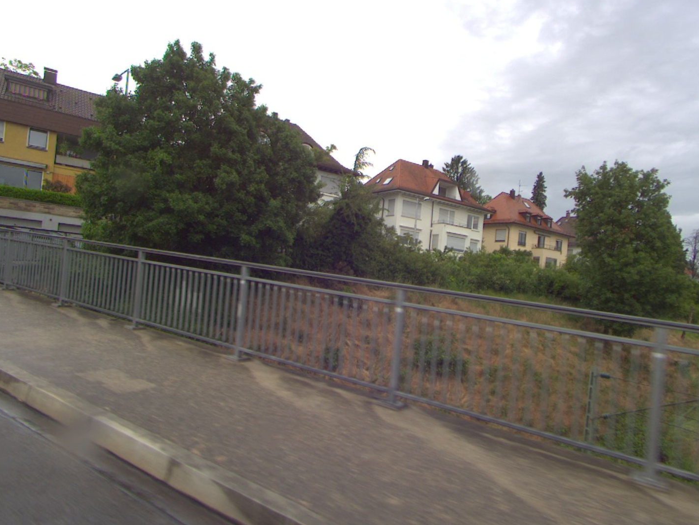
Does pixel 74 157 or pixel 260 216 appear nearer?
pixel 260 216

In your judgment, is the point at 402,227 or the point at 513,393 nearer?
the point at 513,393

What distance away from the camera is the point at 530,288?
35577mm

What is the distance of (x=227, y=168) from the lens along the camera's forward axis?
16.9 m

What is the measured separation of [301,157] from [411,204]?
1525 inches

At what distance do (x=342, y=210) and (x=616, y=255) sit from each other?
1951 centimetres

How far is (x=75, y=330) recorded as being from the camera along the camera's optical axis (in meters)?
7.04

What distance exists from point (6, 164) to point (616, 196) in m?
41.2

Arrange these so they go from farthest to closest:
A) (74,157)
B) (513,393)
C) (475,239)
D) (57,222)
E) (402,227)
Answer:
(475,239), (402,227), (74,157), (57,222), (513,393)

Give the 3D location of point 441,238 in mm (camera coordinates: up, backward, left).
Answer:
(2735, -56622, -10716)

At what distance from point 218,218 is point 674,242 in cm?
2792

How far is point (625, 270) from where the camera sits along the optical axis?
3044 centimetres

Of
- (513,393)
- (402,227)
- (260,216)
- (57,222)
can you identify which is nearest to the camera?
(260,216)

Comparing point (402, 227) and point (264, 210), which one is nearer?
point (264, 210)

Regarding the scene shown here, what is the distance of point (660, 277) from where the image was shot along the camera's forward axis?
2925cm

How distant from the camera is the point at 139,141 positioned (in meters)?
16.4

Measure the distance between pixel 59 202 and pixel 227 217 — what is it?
19829mm

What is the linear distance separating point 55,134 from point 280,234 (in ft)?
87.9

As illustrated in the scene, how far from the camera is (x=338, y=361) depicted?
2037cm

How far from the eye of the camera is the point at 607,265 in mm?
32190

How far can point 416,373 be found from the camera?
21.6m

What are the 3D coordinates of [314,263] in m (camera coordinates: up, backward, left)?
(-0.08, -23.78, 1.68)

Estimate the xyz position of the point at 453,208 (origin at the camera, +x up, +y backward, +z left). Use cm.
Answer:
(643, -5990, -1291)
